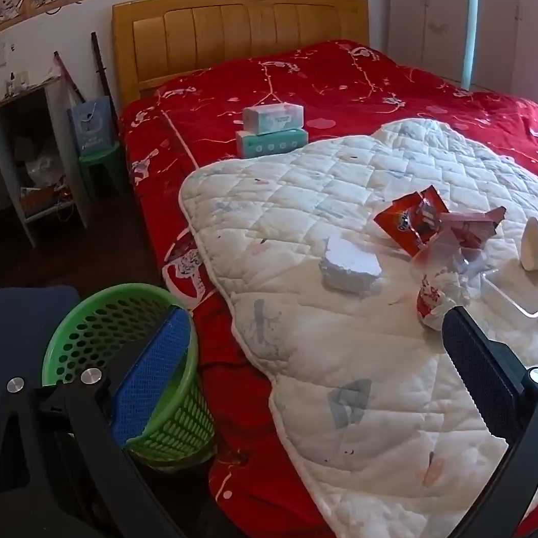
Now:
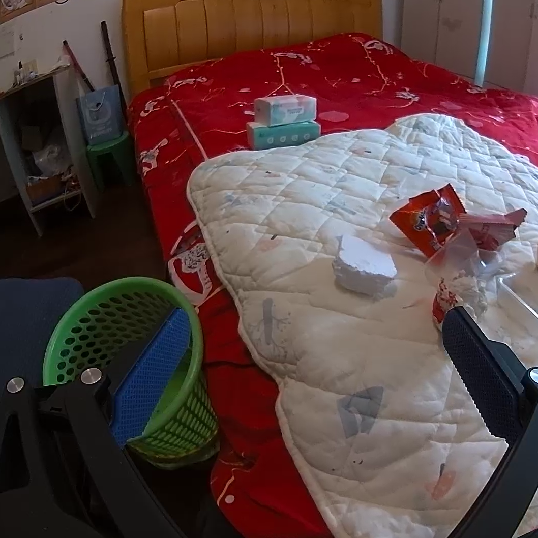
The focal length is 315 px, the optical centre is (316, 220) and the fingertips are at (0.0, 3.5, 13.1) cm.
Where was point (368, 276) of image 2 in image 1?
[354, 275]
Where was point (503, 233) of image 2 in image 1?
[484, 230]
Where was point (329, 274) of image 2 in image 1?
[316, 274]
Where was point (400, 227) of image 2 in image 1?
[384, 228]
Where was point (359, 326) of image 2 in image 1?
[346, 322]
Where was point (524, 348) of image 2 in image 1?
[508, 340]
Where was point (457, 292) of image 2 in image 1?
[439, 287]
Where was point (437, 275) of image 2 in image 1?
[421, 273]
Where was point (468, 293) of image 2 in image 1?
[450, 288]
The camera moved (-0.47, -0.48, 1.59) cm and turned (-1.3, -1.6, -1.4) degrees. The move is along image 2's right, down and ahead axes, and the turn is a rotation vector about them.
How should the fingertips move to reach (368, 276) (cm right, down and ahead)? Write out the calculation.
Same point in image 1: (354, 275)
Lens distortion: small
Without the rotation = (354, 275) rotated by (1.3, 1.6, 1.4) degrees = (362, 269)
Disparity in y = 269 - 276 = -7 px, too small to triangulate
Estimated depth ≈ 29.7 cm
Right of the camera ≈ 5.1 cm
Down from the camera ≈ 5.4 cm
Offset = (right, down, depth) - fingertips = (5.1, 5.4, 29.7) - (0.0, 3.5, 13.1) = (5.1, 1.9, 16.6) cm
If I closed now, would that point be between the fingertips? no
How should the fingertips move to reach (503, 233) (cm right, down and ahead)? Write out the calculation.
Same point in image 1: (484, 230)
Lens distortion: too large to triangulate
Estimated depth ≈ 29.1 cm
Right of the camera ≈ 19.8 cm
Down from the camera ≈ 1.3 cm
Offset = (right, down, depth) - fingertips = (19.8, 1.3, 29.1) - (0.0, 3.5, 13.1) = (19.8, -2.2, 16.0) cm
If I closed now, would that point be between the fingertips? no
